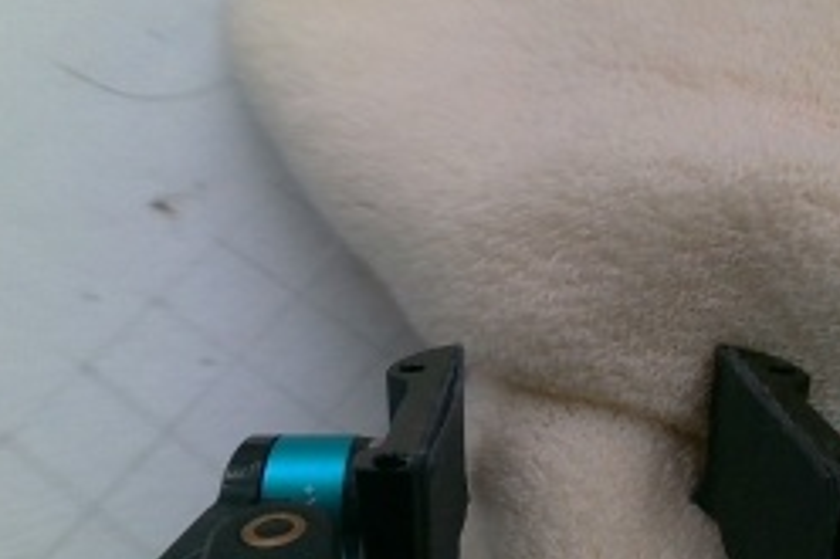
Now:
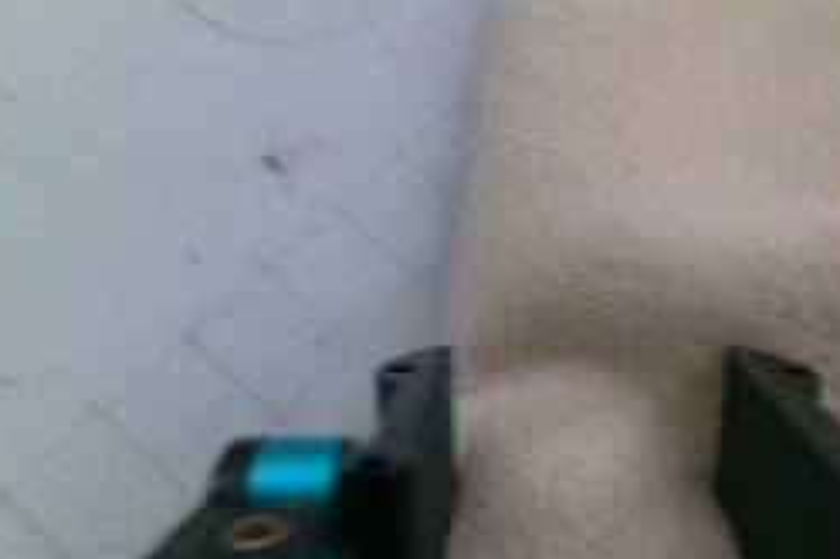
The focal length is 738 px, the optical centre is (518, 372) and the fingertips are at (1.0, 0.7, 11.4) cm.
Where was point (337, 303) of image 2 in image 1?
[222, 324]
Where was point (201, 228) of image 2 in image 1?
[96, 269]
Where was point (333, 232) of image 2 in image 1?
[217, 262]
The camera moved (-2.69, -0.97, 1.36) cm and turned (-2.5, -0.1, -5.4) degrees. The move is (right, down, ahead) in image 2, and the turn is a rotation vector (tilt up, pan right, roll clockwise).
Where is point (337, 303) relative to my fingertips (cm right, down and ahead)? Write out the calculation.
In image 1: (222, 324)
Lens distortion: small
Without the rotation = (222, 324) rotated by (2.5, 0.1, 5.4) degrees = (229, 264)
Shift in x = 229 - 337 = -108 px
Pixels from centre = 229 - 518 = -289 px
Depth = (focal length × move right - pixels from centre × move ahead) / shift = (738 × (-2.69) - (-289) × 1.36) / (-108) = (-1985.22 - (-393.04)) / (-108) = -1592.18 / (-108) = 14.7 cm
Right of the camera = (x - centre x) × depth / focal length = (337 - 518) × 14.7 / 738 = -3.6 cm
Down from the camera = (y - centre y) × depth / focal length = (303 - 372) × 14.7 / 738 = -1.4 cm
From the fingertips = (right, down, depth) - fingertips = (-3.6, -1.4, 14.7) - (1.0, 0.7, 11.4) = (-4.6, -2.1, 3.3) cm
Would closing now pinch that exact spot? no
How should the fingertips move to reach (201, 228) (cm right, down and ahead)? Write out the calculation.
In image 1: (96, 269)
Lens distortion: small
Without the rotation = (96, 269) rotated by (2.5, 0.1, 5.4) degrees = (107, 196)
Shift in x = 107 - 201 = -94 px
Pixels from centre = 107 - 518 = -411 px
Depth = (focal length × move right - pixels from centre × move ahead) / shift = (738 × (-2.69) - (-411) × 1.36) / (-94) = (-1985.22 - (-558.96)) / (-94) = -1426.26 / (-94) = 15.2 cm
Right of the camera = (x - centre x) × depth / focal length = (201 - 518) × 15.2 / 738 = -6.5 cm
Down from the camera = (y - centre y) × depth / focal length = (228 - 372) × 15.2 / 738 = -3.0 cm
From the fingertips = (right, down, depth) - fingertips = (-6.5, -3.0, 15.2) - (1.0, 0.7, 11.4) = (-7.5, -3.7, 3.8) cm
Would closing now pinch that exact spot? no
